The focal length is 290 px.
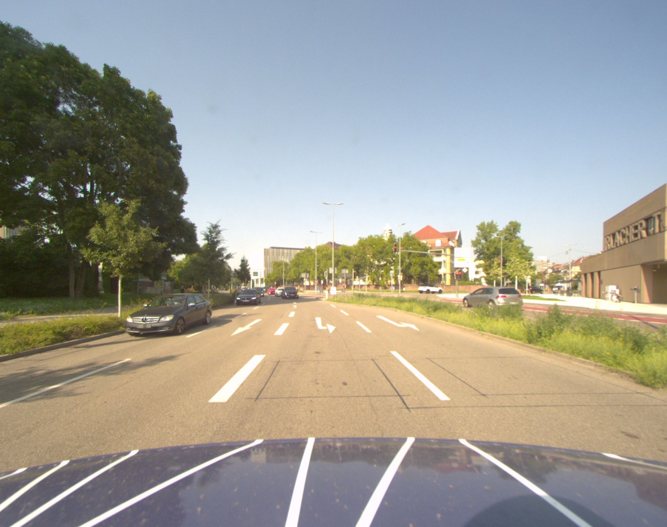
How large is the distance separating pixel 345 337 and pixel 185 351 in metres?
4.84

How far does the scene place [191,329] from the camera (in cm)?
1172

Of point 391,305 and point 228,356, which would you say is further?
point 391,305

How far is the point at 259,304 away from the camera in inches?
1053

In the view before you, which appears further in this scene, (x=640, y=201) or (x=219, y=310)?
(x=640, y=201)

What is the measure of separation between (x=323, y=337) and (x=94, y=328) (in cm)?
783

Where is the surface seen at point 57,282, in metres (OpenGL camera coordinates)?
(-26.85, -1.77, -26.47)

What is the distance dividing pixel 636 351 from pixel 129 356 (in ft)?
34.7

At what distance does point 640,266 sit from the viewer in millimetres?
22975

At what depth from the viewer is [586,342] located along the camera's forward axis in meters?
6.06

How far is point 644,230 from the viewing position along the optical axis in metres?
23.0

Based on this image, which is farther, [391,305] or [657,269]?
[657,269]

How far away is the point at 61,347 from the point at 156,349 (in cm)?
284

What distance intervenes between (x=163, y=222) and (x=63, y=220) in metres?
7.71

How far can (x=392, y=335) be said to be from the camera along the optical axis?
9807 mm

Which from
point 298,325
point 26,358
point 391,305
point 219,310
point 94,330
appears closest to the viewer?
point 26,358

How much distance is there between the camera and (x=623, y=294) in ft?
84.4

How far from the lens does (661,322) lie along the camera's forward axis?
13.4m

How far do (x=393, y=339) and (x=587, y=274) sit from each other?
1596 inches

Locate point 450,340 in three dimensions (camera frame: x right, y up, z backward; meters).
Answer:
(3.41, -2.29, -8.78)

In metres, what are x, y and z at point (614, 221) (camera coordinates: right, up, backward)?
(24.64, 3.53, -28.54)

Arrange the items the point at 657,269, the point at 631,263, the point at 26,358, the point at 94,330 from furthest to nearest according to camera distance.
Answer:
1. the point at 631,263
2. the point at 657,269
3. the point at 94,330
4. the point at 26,358

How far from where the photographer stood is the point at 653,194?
2147 cm
